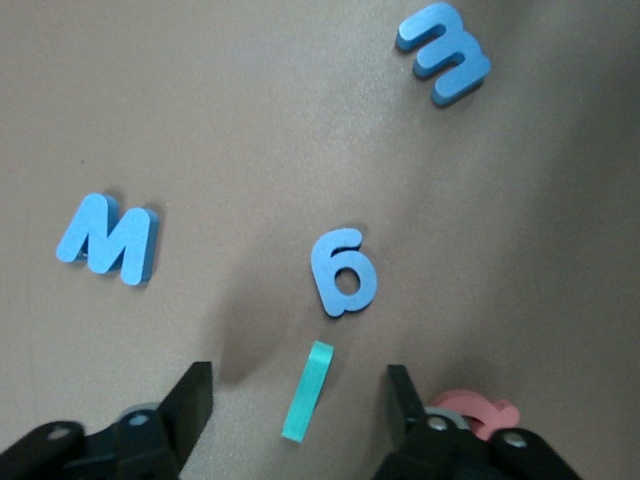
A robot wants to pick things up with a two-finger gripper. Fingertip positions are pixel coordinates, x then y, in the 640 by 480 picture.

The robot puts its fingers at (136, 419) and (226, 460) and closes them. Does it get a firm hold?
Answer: No

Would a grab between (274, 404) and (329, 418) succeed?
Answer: Yes

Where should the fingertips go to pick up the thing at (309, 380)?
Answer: [[273, 370], [346, 397]]

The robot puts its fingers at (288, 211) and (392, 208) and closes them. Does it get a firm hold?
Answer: No

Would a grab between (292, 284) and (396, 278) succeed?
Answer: Yes

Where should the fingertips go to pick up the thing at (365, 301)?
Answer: [[290, 287], [396, 251]]

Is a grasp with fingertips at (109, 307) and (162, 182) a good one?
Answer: Yes

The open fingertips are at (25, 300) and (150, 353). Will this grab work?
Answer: No

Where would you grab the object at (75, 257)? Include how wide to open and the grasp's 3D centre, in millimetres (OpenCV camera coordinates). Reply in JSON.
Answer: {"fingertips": [[54, 215], [181, 260]], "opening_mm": 60, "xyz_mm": [-88, -3, 164]}

